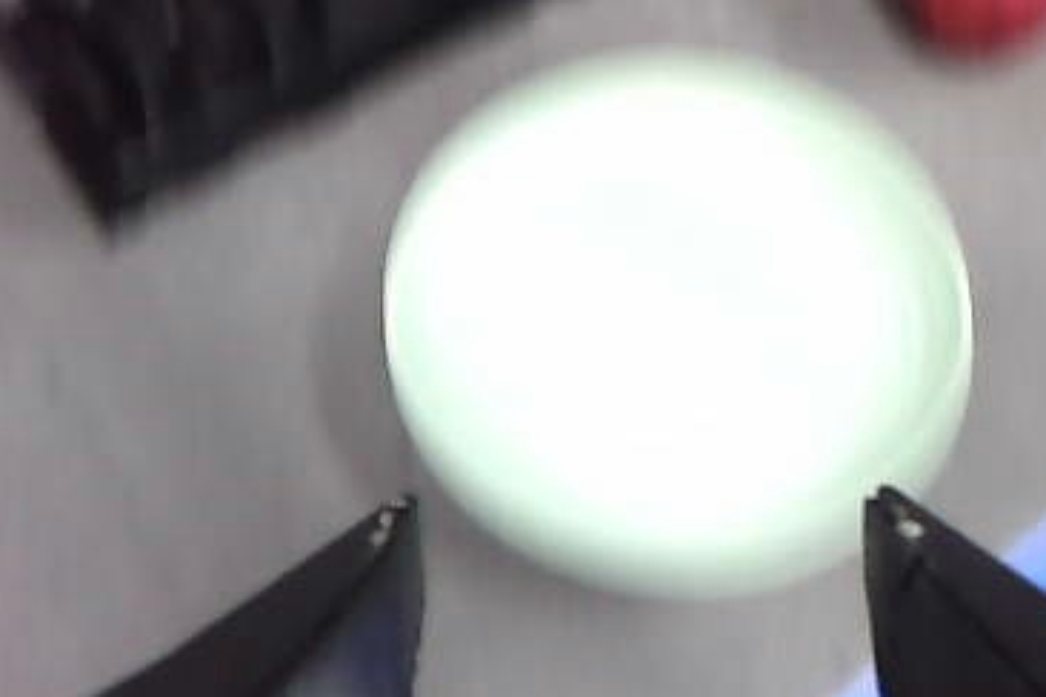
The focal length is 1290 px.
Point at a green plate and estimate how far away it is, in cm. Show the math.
Pixel: (678, 284)
Edges: (387, 324), (970, 324)
Apparent span = 970 - 387 = 583 px
Real span ≈ 19.8 cm
Depth = focal length · real span / apparent span = 1290 · 19.8 / 583 = 43.8 cm
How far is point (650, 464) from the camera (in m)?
0.429
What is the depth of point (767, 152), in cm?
48.9
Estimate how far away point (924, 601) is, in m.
0.112
